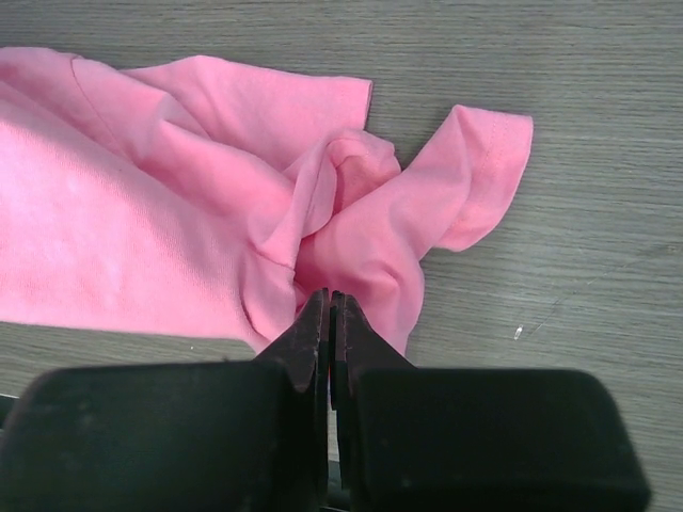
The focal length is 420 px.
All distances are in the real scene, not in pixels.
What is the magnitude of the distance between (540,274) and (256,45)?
197 millimetres

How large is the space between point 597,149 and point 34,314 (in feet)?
0.866

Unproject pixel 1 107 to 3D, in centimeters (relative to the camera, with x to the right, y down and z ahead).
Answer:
(-13.0, -5.7, 15.8)

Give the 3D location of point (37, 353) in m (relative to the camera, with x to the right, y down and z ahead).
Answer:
(-0.206, 0.066, 0.279)

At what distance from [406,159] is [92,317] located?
0.537 feet

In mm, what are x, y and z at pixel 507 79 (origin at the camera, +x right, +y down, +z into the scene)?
(83, -89, 210)

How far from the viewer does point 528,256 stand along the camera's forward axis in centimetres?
21.8

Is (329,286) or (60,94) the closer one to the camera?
(329,286)

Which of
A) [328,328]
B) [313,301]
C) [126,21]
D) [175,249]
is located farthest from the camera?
[126,21]

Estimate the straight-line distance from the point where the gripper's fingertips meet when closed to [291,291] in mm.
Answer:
24

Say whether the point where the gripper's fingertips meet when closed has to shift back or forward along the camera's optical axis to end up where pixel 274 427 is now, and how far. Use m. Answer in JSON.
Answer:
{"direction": "back", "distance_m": 0.112}

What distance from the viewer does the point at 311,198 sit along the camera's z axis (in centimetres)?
17.2

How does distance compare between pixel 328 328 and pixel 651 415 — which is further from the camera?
pixel 651 415

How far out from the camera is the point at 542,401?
0.033 meters

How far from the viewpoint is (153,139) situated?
0.652 ft

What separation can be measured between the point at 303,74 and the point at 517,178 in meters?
0.125

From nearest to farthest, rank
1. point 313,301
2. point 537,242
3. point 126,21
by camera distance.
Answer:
point 313,301 → point 537,242 → point 126,21

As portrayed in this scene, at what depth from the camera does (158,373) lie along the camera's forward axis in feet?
0.113

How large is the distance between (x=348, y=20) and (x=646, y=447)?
0.275m

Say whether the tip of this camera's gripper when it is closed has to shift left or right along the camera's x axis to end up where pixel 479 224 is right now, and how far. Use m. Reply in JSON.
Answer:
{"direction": "right", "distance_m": 0.068}

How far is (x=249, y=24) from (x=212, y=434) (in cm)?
24.7

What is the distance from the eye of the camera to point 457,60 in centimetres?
21.3

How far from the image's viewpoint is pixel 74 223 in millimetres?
158

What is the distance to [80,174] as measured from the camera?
0.510 ft

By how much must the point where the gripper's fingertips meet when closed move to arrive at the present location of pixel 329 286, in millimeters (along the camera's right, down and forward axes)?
(-3, -5, 32)

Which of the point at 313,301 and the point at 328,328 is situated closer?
the point at 328,328

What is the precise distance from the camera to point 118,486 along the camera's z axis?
0.029 metres
